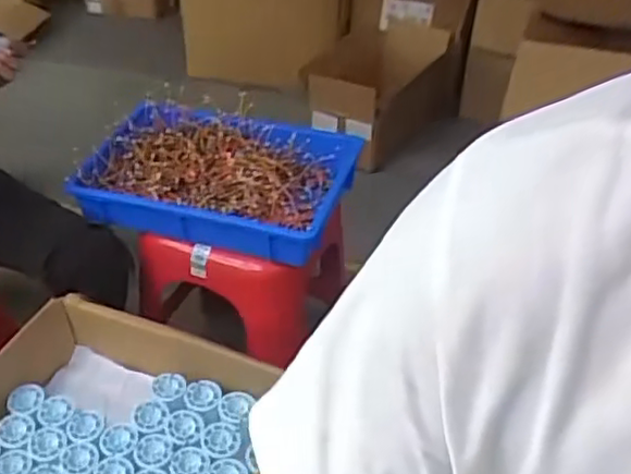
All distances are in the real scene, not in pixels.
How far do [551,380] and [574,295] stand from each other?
1.37 inches

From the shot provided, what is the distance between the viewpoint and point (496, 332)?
0.269 meters

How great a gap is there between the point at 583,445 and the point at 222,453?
756mm

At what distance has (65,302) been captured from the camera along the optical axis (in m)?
1.065

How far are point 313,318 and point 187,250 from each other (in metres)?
0.460

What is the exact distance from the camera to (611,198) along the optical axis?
24.7cm

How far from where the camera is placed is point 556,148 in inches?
10.29

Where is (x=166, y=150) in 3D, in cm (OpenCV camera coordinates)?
(-26.9, -15.5, 125.2)

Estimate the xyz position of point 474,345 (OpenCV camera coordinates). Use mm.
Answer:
(58, 41, 274)

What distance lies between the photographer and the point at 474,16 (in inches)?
98.64

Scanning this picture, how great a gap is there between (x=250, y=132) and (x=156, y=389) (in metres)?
0.513

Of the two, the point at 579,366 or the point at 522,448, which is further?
the point at 522,448

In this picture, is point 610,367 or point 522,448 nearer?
point 610,367

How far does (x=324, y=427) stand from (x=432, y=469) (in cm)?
5.9

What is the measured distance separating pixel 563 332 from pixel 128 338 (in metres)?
0.899

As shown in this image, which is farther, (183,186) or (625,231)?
(183,186)

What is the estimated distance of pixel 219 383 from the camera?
1.043 metres

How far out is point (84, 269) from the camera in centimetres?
116.6

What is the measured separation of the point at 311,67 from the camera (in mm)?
2216

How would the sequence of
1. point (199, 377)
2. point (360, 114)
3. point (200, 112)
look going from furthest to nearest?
point (360, 114) → point (200, 112) → point (199, 377)

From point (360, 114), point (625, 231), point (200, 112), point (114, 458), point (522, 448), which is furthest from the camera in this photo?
point (360, 114)

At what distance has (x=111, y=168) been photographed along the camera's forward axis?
1.246 meters

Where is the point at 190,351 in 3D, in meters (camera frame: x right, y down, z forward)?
(-0.182, 0.167, 1.007)
